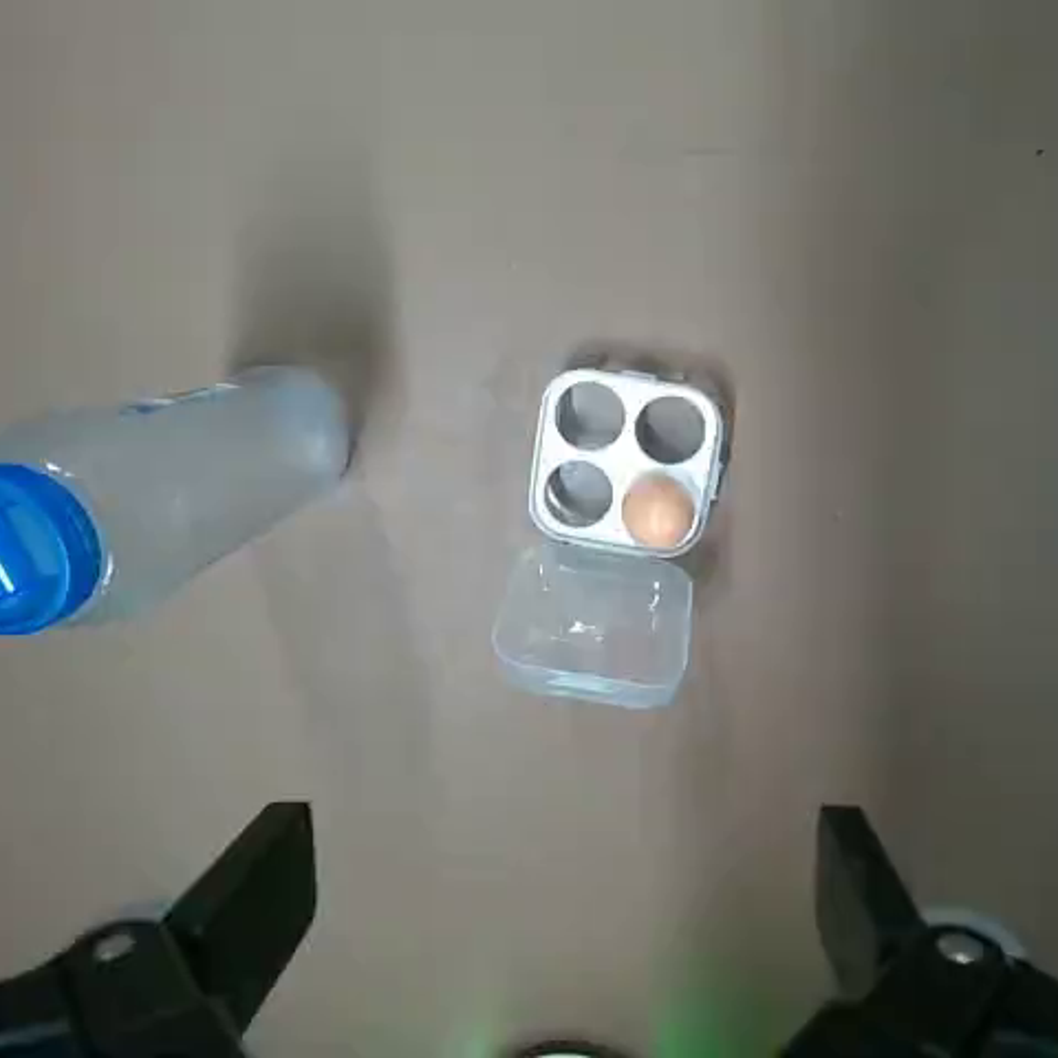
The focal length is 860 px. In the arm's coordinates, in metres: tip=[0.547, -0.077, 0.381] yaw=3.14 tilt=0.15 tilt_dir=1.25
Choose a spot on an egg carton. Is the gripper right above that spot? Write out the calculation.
Egg carton: pixel (616, 428)
Where the gripper would land: (641, 466)
Error right in the picture ≈ -0.015 m
Error up in the picture ≈ 0.020 m
Picture right, in the arm's axes = (cos(yaw), sin(yaw)) = (cos(3.14), sin(3.14)) = (-1.000, 0.002)
Picture up, in the arm's axes = (-sin(yaw), cos(yaw)) = (-0.002, -1.000)
Move = error right × picture right + error up × picture up = -0.015 × (-1.000, 0.002) + 0.020 × (-0.002, -1.000) = (0.015, -0.020) m
New position = tip + move = (0.547, -0.077) + (0.015, -0.020) = (0.562, -0.097) m
Length of the move = √(0.015² + (-0.020)²) = 0.025 m
Lined up (within 0.02 m)? 0.025 ≥ 0.02, so no
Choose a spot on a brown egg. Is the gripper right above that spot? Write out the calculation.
Brown egg: pixel (660, 512)
Where the gripper would land: (641, 466)
Error right in the picture ≈ 0.011 m
Error up in the picture ≈ -0.022 m
Picture right, in the arm's axes = (cos(yaw), sin(yaw)) = (cos(3.14), sin(3.14)) = (-1.000, 0.002)
Picture up, in the arm's axes = (-sin(yaw), cos(yaw)) = (-0.002, -1.000)
Move = error right × picture right + error up × picture up = 0.011 × (-1.000, 0.002) + (-0.022) × (-0.002, -1.000) = (-0.011, 0.022) m
New position = tip + move = (0.547, -0.077) + (-0.011, 0.022) = (0.536, -0.055) m
Length of the move = √((-0.011)² + 0.022²) = 0.025 m
Lined up (within 0.02 m)? 0.025 ≥ 0.02, so no
